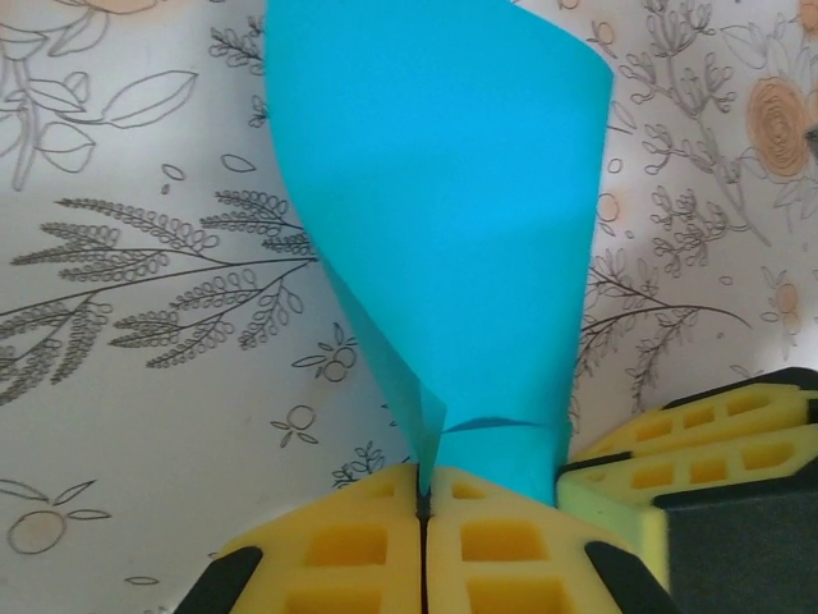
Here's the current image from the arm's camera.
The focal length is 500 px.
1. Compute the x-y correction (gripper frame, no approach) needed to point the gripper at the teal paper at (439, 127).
Right 4 mm, then up 58 mm.
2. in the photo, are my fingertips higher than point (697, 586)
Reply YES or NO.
YES.
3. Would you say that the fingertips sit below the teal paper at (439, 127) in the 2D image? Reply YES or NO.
YES.
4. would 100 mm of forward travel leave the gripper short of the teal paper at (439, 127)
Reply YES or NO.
NO.
